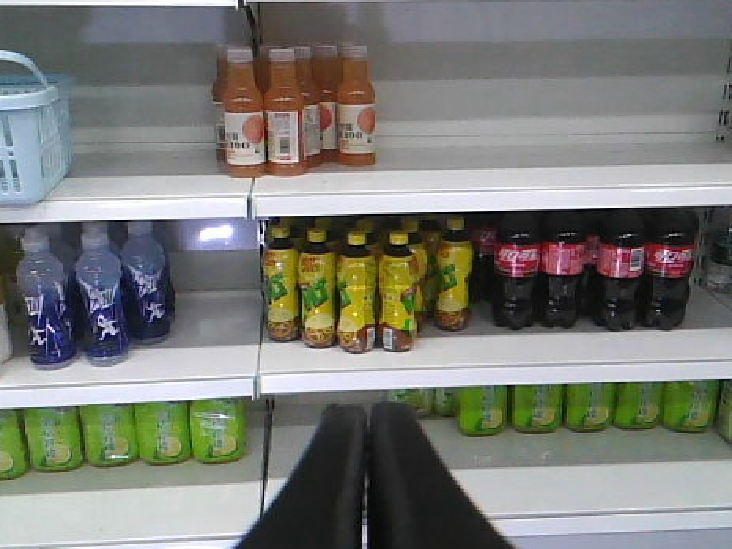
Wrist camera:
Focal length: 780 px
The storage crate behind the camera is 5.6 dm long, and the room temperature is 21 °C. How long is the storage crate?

The storage crate is 5.6 dm long.

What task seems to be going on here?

Probably picking or stocking drinks

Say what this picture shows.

It shows white shelves stocked with assorted bottled and canned drinks, with a blurry dark gripper-like object in the foreground.

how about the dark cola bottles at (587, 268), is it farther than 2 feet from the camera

yes

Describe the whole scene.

White store-style shelves hold rows of bottled and canned drinks, including orange, blue, yellow and dark bottles with green cans below. A light blue basket sits at the left on an upper shelf. A blurry dark object, probably part of the gripper, sticks up at the bottom centre.

